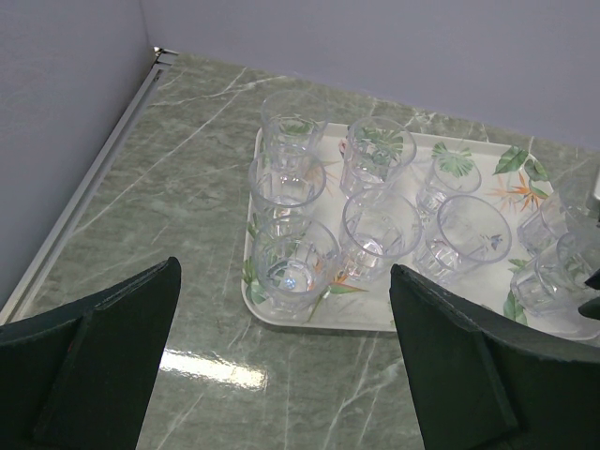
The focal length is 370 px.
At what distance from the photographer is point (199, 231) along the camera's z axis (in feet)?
1.479

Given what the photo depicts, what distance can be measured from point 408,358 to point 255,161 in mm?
372

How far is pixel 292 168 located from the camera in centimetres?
49.7

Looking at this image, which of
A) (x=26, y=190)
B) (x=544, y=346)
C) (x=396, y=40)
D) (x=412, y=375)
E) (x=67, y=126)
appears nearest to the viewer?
(x=544, y=346)

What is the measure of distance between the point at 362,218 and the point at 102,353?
41.5cm

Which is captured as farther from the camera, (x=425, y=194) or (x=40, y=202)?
(x=425, y=194)

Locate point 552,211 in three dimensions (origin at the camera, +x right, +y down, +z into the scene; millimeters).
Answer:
(366, -23, 524)

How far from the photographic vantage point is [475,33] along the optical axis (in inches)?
20.51

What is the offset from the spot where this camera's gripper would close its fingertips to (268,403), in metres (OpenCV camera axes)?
(-0.024, 0.159, 0.216)

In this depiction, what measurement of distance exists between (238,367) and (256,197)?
0.202 metres

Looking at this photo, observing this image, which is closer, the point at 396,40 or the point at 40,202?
the point at 40,202

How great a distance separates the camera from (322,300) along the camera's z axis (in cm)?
42.2

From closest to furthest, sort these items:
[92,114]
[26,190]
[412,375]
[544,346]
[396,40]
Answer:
[544,346] → [412,375] → [26,190] → [92,114] → [396,40]

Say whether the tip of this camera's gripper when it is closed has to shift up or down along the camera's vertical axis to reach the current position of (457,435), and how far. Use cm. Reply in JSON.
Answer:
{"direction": "down", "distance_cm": 3.1}

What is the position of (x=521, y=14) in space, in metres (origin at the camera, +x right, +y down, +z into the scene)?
(0.302, -0.288, 0.491)

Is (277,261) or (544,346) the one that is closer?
(544,346)

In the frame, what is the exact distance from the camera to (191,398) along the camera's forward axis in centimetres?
35.8

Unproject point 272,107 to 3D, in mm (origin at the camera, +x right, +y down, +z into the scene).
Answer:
(-41, -186, 567)

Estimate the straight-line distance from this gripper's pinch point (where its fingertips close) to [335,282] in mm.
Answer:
294

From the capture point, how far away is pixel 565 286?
18.74 inches

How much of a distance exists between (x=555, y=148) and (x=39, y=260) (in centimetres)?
78.7

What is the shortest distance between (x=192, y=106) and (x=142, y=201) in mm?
181

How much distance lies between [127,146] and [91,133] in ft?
0.184

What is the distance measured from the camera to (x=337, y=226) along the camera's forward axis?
47.5 cm

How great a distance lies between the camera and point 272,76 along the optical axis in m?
0.616

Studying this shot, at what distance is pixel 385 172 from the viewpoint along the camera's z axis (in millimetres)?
529

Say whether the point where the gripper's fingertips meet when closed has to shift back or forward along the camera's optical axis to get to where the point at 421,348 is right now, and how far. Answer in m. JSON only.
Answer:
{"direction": "back", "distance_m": 0.039}
